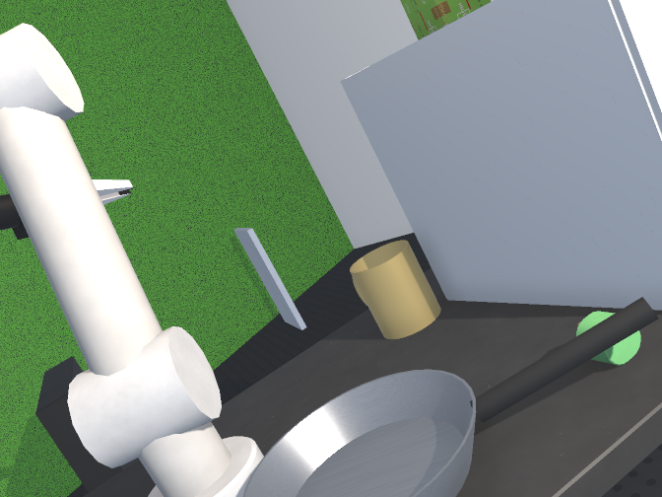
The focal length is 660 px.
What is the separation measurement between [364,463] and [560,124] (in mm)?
385

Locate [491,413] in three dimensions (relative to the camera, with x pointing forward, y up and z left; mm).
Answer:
(577, -145, -141)

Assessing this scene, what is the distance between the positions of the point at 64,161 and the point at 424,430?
1.554 ft

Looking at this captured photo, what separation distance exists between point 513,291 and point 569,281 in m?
0.098

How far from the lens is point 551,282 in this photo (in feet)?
2.509

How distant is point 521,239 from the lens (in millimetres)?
766

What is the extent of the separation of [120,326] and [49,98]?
25.8cm

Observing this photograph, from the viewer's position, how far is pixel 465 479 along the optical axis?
56.4cm

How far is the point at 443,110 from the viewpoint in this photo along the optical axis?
758 millimetres

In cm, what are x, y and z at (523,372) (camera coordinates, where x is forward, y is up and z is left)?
(57.1, -10.7, -16.7)

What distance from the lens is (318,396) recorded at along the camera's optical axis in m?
0.868

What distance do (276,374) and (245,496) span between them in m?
0.395

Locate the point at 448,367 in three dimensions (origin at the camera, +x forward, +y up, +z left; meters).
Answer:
(0.767, -0.138, -0.137)

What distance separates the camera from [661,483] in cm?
155.1

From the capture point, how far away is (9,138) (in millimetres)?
708

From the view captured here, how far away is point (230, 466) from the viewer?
723 mm

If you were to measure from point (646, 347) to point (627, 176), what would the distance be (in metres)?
0.161

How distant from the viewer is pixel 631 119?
57.4 cm
